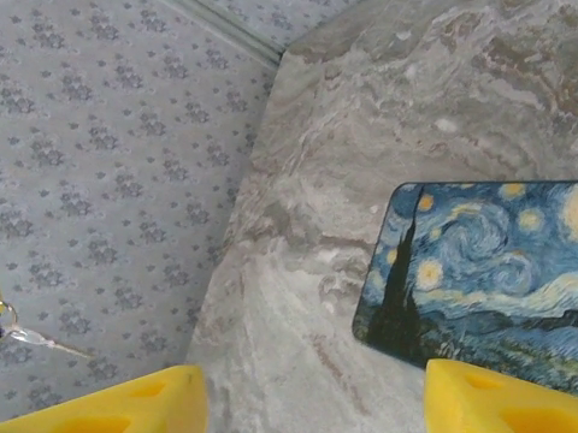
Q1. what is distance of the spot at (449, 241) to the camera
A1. Approx. 31.1 centimetres

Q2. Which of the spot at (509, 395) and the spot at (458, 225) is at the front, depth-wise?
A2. The spot at (509, 395)

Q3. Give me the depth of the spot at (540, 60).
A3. Approx. 39.3 centimetres

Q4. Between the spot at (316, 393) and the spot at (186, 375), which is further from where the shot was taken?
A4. The spot at (316, 393)

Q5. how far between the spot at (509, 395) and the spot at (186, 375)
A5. Approx. 5.5 centimetres

